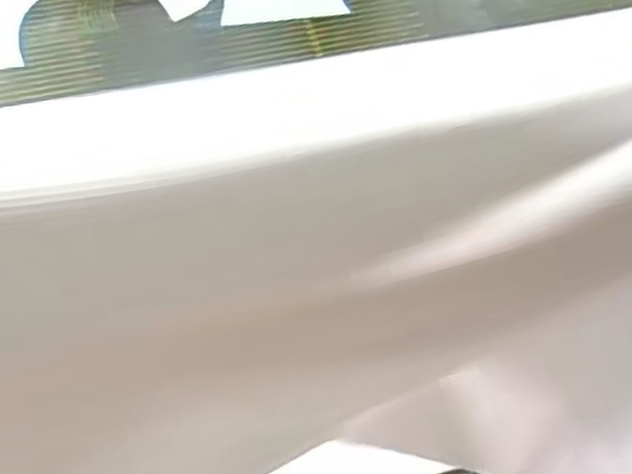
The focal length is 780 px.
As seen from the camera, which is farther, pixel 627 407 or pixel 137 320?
pixel 627 407

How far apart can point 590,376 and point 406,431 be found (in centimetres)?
12.3

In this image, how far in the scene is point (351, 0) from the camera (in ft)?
3.35

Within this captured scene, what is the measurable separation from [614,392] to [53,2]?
0.85 metres

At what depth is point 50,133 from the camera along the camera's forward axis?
379 millimetres

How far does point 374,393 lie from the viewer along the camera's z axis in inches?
19.46

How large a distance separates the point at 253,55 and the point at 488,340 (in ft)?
1.97

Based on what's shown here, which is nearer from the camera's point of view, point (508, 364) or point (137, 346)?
point (137, 346)

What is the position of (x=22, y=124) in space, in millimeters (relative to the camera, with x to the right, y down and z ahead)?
(-139, -53, 372)

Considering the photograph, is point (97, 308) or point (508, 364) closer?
point (97, 308)

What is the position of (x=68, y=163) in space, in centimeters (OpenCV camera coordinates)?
(-12.2, -3.6, 38.5)

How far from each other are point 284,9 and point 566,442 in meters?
0.70

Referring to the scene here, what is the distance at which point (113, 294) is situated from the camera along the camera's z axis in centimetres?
41.0

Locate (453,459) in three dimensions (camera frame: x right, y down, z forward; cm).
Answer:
(9.2, 14.7, 51.8)

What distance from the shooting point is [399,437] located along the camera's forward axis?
0.51 metres

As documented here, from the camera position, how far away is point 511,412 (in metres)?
0.50

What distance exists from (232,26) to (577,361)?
0.68m

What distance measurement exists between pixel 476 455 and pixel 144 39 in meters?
0.68

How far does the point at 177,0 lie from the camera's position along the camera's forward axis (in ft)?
3.31

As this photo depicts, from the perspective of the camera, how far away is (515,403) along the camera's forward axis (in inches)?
19.35

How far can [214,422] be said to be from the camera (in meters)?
0.47
